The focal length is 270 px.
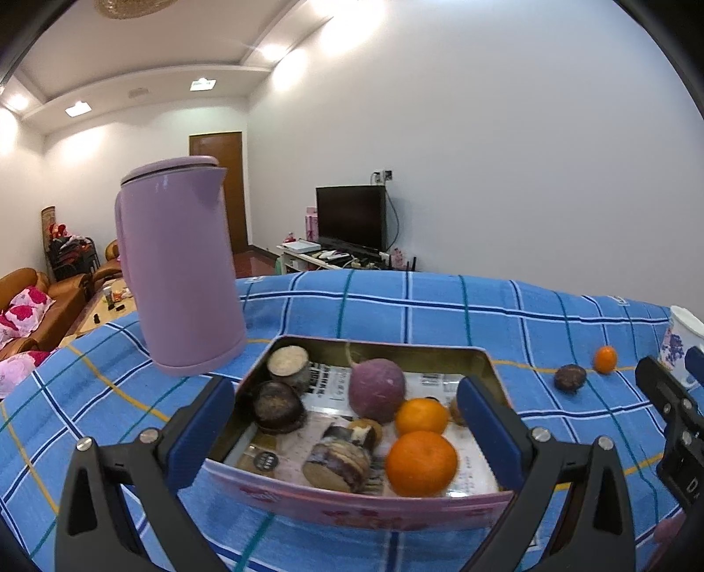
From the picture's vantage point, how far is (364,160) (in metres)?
1.811

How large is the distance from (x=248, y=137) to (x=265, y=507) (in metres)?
4.622

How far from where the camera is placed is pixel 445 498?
9.6 cm

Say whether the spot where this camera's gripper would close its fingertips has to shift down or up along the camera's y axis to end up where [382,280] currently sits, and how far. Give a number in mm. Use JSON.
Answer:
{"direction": "up", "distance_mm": 62}

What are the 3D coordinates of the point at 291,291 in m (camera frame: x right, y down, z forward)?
(-0.074, -0.013, 0.364)

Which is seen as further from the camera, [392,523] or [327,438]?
[327,438]

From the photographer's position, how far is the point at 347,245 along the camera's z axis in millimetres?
1996

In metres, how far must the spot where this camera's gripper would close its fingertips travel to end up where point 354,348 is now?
0.111

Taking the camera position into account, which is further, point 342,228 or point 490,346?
point 342,228

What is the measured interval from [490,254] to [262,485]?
4.774 feet

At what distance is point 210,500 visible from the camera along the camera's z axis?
127 millimetres

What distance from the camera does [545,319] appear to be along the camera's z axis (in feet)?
0.930

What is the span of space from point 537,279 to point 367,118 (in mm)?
1580

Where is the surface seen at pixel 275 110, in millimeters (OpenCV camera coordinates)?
(-869, -2399, 2683)

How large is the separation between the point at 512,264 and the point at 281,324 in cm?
127.3

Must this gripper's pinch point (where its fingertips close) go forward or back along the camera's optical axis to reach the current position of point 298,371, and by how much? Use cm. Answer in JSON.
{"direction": "forward", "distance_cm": 8.3}

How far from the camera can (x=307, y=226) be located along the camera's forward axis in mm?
2442

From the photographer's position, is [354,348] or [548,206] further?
[548,206]

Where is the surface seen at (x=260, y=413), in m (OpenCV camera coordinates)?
(-0.064, 0.085, 0.184)

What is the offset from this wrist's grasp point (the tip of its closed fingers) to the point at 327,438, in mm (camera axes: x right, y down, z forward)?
(-10, 49, 20)

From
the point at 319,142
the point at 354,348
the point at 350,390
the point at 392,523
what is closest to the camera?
the point at 392,523

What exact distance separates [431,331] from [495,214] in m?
1.212

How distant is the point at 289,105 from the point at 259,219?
1777 mm

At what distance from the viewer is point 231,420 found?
0.170 metres

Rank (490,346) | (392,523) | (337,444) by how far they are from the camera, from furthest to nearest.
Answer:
(490,346)
(337,444)
(392,523)

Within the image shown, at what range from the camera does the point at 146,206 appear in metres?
0.190

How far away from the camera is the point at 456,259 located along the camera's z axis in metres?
1.453
